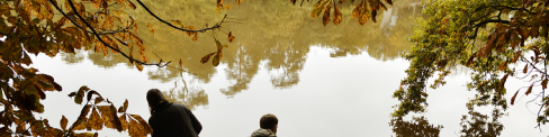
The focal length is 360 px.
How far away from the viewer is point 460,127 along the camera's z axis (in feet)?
19.9

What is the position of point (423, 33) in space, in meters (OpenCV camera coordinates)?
(2.32, -0.55, 5.34)

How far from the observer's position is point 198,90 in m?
7.73

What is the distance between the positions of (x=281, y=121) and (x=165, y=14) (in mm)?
13076

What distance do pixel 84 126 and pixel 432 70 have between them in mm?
5287

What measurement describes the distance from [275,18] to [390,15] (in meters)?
7.64

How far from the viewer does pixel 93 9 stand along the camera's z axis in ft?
57.0

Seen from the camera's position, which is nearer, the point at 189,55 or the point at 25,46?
the point at 25,46

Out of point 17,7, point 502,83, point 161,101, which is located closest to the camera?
point 17,7

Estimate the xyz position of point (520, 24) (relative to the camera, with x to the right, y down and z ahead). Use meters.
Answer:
(1.37, -0.25, 1.86)

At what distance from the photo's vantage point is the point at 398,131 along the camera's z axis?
596 cm

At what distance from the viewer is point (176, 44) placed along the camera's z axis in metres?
11.8

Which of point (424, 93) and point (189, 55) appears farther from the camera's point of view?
point (189, 55)

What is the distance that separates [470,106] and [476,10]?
307 centimetres

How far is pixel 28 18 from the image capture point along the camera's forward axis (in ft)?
5.00

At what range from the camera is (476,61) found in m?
5.21

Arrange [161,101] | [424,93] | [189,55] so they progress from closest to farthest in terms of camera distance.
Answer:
[161,101], [424,93], [189,55]

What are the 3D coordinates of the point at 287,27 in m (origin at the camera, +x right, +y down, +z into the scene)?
(0.57, -1.75, 15.10)

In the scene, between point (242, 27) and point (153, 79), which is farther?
point (242, 27)

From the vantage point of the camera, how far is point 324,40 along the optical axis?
1287cm

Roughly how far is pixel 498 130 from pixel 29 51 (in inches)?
264

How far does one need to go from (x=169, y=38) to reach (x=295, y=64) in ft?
16.5

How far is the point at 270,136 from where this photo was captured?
3316 mm
